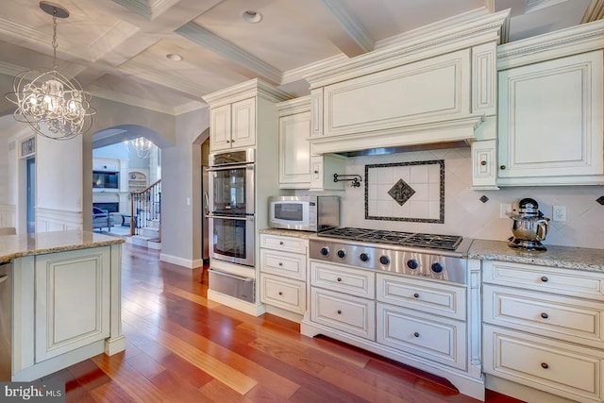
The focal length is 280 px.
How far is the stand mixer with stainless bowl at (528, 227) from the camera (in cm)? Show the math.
Edges: (528, 197), (528, 250)
Physical span ~ 35.9 cm
Span in the image = 250 - 197 = 53 px
Depth = focal length * physical span / span in the image = 280 * 35.9 / 53 = 189.7 cm
